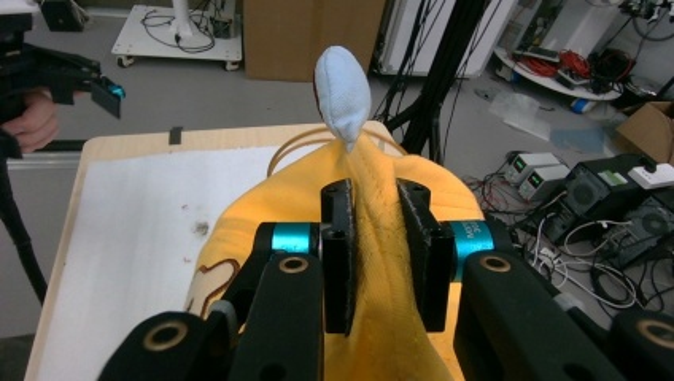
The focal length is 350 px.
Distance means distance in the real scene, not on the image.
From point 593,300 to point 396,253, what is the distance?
164.2 centimetres

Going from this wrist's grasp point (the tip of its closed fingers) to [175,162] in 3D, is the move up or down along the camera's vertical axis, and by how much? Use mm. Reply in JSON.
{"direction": "up", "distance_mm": 53}

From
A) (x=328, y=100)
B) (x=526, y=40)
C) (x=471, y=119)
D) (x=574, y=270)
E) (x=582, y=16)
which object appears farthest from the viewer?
(x=526, y=40)

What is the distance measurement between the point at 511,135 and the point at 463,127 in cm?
30.0

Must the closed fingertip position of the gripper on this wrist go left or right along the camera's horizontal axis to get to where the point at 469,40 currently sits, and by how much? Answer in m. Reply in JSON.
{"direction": "right", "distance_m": 0.477}

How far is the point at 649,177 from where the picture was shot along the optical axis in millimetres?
1298

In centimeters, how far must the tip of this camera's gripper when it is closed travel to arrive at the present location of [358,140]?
3.3

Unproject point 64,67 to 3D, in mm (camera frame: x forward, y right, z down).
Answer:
(342, -272, -122)

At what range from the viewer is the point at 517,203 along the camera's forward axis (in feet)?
5.42

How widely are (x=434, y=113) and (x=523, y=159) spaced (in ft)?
1.77

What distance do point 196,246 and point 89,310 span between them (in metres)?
0.14

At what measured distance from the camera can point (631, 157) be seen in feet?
4.61

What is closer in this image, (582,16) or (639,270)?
(639,270)

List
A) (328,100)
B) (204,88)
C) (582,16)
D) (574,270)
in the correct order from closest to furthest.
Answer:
(328,100)
(574,270)
(204,88)
(582,16)

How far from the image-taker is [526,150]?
2.01 m

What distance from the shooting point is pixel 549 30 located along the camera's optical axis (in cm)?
259.0

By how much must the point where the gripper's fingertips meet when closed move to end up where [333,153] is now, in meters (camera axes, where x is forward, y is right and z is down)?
(0.044, -0.011, -0.023)

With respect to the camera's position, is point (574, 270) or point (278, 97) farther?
point (278, 97)

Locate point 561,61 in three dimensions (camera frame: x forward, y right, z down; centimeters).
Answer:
(243.3, 159.3, -91.4)

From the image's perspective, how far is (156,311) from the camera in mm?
419

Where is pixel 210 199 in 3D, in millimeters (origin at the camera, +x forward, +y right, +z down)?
(553, -203, 15)

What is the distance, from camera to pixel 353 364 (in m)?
0.08

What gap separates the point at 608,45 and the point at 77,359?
3635mm

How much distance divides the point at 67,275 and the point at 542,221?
5.322 ft

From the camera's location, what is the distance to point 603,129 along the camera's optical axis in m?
2.33

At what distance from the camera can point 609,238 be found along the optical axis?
4.757 ft

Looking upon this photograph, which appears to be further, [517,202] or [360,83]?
[517,202]
